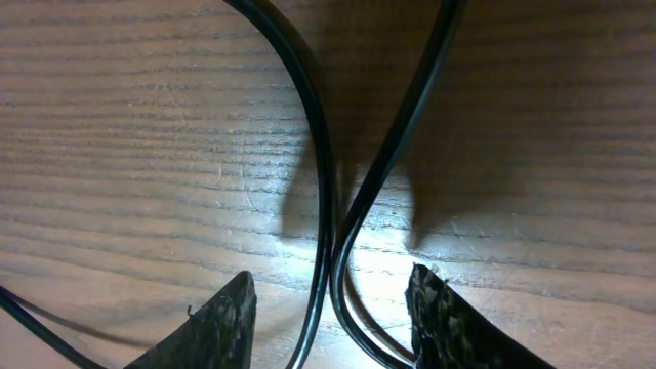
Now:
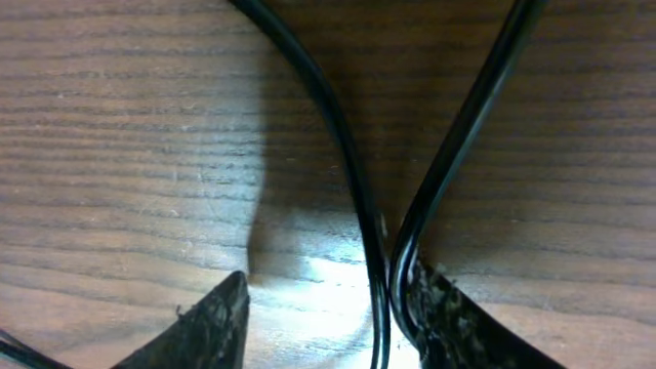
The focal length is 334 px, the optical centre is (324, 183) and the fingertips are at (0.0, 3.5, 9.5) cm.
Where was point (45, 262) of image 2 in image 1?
[106, 246]
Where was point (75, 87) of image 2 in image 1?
[142, 97]
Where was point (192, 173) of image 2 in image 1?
[234, 169]
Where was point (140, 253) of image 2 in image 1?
[186, 239]
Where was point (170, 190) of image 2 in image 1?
[215, 184]
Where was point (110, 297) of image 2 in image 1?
[157, 278]
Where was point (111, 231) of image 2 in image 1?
[162, 219]
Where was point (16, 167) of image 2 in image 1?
[89, 164]
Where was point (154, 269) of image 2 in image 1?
[197, 253]
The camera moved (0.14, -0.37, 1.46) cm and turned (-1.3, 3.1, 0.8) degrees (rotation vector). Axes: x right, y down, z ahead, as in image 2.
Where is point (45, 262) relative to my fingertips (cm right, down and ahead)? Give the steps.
Same point in image 1: (106, 246)
Lens distortion: small
Without the rotation = (106, 246) rotated by (1.3, -3.1, -0.8) degrees = (81, 244)
Shift in x = 81 - 45 = 36 px
Pixels from centre = 81 - 324 = -243 px
Depth = (focal length × move right - pixels from centre × move ahead) / shift = (334 × 0.14 - (-243) × 1.46) / 36 = (46.76 - (-354.78)) / 36 = 401.54 / 36 = 11.2 cm
Right of the camera ≈ -9.5 cm
Down from the camera ≈ 2.7 cm
Offset = (right, down, depth) - fingertips = (-9.5, 2.7, 11.2) - (0.0, 3.5, 9.5) = (-9.5, -0.8, 1.7) cm
Between the fingers? no
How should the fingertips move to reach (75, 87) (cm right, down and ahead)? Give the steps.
Same point in image 1: (142, 97)
Lens distortion: small
Without the rotation = (142, 97) rotated by (1.3, -3.1, -0.8) degrees = (115, 89)
Shift in x = 115 - 75 = 40 px
Pixels from centre = 115 - 324 = -209 px
Depth = (focal length × move right - pixels from centre × move ahead) / shift = (334 × 0.14 - (-209) × 1.46) / 40 = (46.76 - (-305.14)) / 40 = 351.9 / 40 = 8.8 cm
Right of the camera ≈ -6.7 cm
Down from the camera ≈ -2.6 cm
Offset = (right, down, depth) - fingertips = (-6.7, -2.6, 8.8) - (0.0, 3.5, 9.5) = (-6.7, -6.1, -0.7) cm
Between the fingers? no
